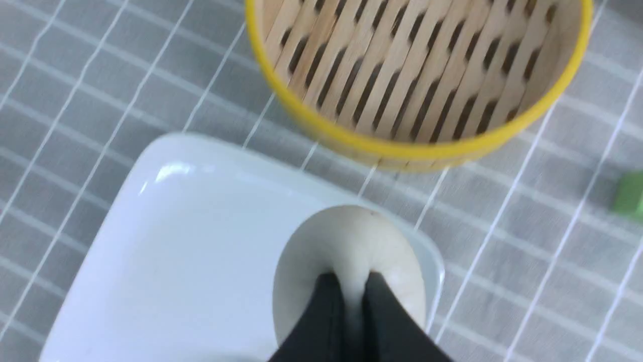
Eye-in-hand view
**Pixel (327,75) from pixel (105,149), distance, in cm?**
roughly 18.1cm

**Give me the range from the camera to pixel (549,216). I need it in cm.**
Roughly 31.4cm from the viewpoint.

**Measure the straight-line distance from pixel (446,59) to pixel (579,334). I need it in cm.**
roughly 26.3cm

